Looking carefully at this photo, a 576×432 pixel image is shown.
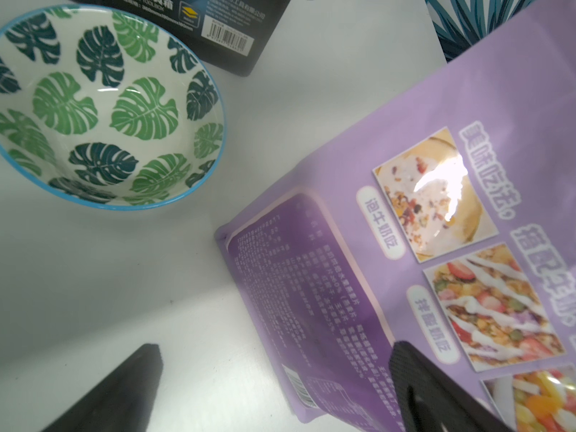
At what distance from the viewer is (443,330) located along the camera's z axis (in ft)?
0.319

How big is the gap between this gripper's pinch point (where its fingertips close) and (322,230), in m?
0.052

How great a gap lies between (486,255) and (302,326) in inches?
3.69

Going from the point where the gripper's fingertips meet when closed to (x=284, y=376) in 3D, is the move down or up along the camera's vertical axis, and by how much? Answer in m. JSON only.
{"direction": "down", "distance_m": 0.070}

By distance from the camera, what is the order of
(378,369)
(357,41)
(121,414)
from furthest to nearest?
(357,41) > (378,369) > (121,414)

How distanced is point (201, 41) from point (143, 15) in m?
0.046

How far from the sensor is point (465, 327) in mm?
94

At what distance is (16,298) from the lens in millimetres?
134

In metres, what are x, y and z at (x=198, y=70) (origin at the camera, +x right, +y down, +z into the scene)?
(-0.065, -0.098, 0.170)

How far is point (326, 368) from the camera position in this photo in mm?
140

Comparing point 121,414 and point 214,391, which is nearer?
point 121,414

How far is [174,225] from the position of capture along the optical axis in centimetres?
18.7

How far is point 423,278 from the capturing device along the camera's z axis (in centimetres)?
9.8

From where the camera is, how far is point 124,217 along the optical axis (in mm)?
171

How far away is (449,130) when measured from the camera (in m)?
0.088

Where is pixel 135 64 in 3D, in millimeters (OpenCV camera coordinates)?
(-111, -103, 169)

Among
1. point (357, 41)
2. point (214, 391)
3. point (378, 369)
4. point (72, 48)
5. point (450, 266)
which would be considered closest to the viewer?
point (450, 266)

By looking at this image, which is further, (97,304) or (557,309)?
(97,304)

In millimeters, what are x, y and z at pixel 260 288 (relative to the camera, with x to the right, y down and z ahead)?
(-19, 45, 161)

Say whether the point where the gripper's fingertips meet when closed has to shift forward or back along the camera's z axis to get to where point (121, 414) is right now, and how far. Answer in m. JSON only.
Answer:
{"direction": "back", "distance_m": 0.024}

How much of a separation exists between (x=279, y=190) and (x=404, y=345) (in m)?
0.082

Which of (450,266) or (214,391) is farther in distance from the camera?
(214,391)

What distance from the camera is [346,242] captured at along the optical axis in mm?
108

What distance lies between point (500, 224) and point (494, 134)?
1.11 inches

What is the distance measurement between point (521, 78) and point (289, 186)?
8.6 centimetres

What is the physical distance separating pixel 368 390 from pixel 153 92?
234 millimetres

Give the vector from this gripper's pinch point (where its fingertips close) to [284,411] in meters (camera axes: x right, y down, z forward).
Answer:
(0.002, 0.102, 0.106)
